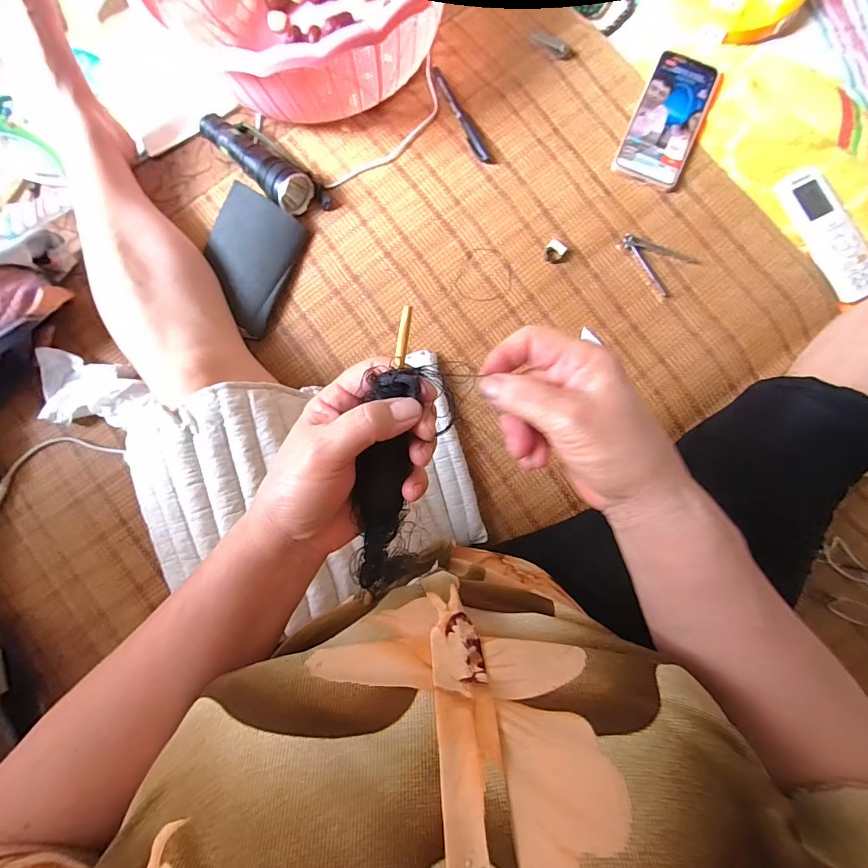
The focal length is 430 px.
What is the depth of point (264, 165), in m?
0.473
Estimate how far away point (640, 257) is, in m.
0.485
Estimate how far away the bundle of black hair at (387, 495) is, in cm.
25.2
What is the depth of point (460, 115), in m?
0.496
